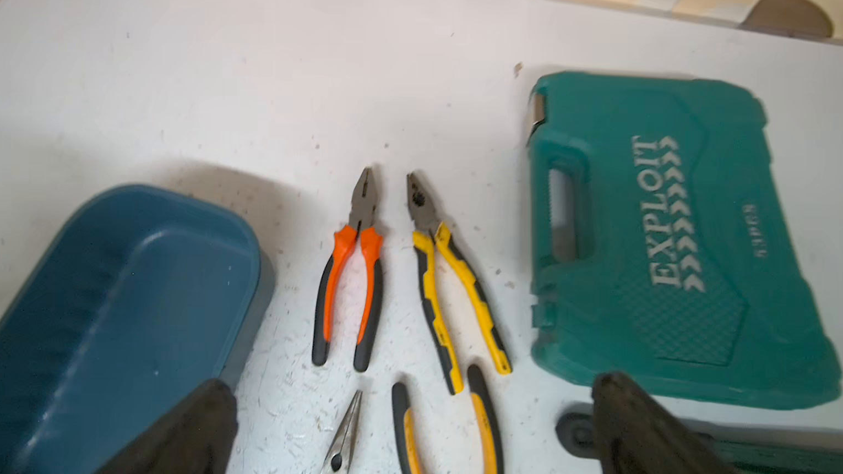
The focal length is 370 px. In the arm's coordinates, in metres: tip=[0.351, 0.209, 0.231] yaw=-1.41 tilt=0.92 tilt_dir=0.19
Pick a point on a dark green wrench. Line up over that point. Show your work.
Dark green wrench: pixel (784, 461)
Going straight down, the gripper lands at: (423, 393)
Gap right in the picture ~ 0.253 m
Gap up in the picture ~ -0.039 m
Picture right, in the arm's axes = (cos(yaw), sin(yaw)) = (cos(-1.41), sin(-1.41)) = (0.160, -0.987)
Picture up, in the arm's axes = (-sin(yaw), cos(yaw)) = (0.987, 0.160)
Move = gap right * picture right + gap up * picture up = 0.253 * (0.160, -0.987) + (-0.039) * (0.987, 0.160) = (0.002, -0.256) m
Target = tip + move = (0.351, 0.209) + (0.002, -0.256) = (0.353, -0.047) m
Distance to move = sqrt(0.002**2 + (-0.256)**2) = 0.256 m
Lined up before the move (within 0.02 m)? 0.256 >= 0.02, so no
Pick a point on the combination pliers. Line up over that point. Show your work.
Combination pliers: pixel (371, 279)
Going straight down, the gripper lands at: (423, 393)
Gap right in the picture ~ -0.042 m
Gap up in the picture ~ 0.080 m
Picture right, in the arm's axes = (cos(yaw), sin(yaw)) = (cos(-1.41), sin(-1.41)) = (0.160, -0.987)
Picture up, in the arm's axes = (-sin(yaw), cos(yaw)) = (0.987, 0.160)
Move = gap right * picture right + gap up * picture up = -0.042 * (0.160, -0.987) + 0.080 * (0.987, 0.160) = (0.072, 0.054) m
Target = tip + move = (0.351, 0.209) + (0.072, 0.054) = (0.423, 0.263) m
Distance to move = sqrt(0.072**2 + 0.054**2) = 0.090 m
Lined up before the move (within 0.02 m)? 0.090 >= 0.02, so no
